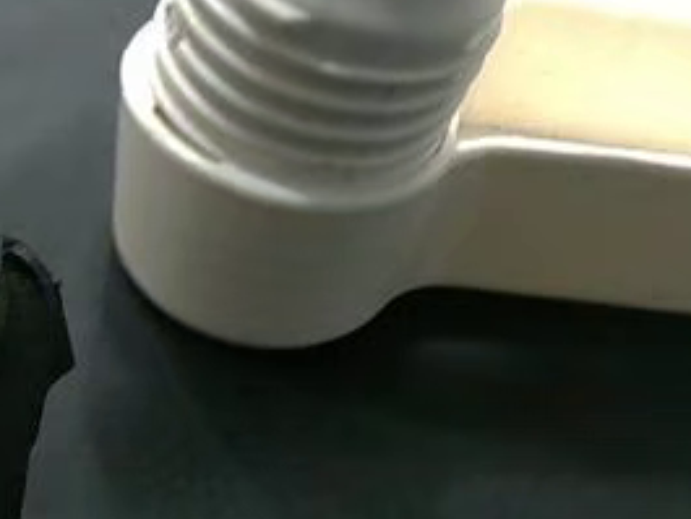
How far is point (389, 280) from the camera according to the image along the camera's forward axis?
0.560 feet

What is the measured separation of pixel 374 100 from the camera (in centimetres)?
13.7

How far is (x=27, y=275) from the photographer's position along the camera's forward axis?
0.095 meters

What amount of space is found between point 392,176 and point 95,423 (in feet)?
0.181

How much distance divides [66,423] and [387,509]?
0.155 ft

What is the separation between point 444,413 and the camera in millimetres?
169

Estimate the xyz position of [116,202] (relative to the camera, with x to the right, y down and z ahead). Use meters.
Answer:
(-0.038, -0.010, 0.177)

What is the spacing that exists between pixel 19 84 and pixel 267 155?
0.084 meters

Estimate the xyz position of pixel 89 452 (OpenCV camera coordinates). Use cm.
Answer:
(-3.6, 2.7, 15.0)

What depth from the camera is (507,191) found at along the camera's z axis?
0.169m

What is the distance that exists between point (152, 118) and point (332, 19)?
0.038 meters

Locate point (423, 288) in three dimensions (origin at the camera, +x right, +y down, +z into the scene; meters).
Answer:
(0.013, 0.005, 0.187)

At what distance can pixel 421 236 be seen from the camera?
170 millimetres

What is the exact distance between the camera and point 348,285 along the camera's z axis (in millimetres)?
163

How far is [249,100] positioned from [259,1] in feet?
0.048

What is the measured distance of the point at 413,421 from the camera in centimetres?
16.6

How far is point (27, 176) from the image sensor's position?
7.38 inches

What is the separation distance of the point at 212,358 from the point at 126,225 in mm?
25
